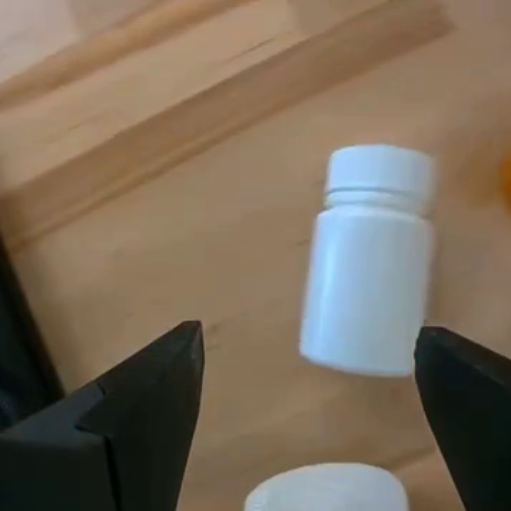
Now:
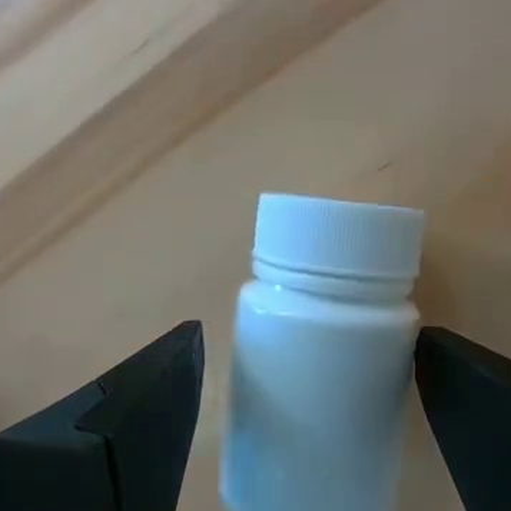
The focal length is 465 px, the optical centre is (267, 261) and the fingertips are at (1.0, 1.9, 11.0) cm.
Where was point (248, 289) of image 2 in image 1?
[324, 213]
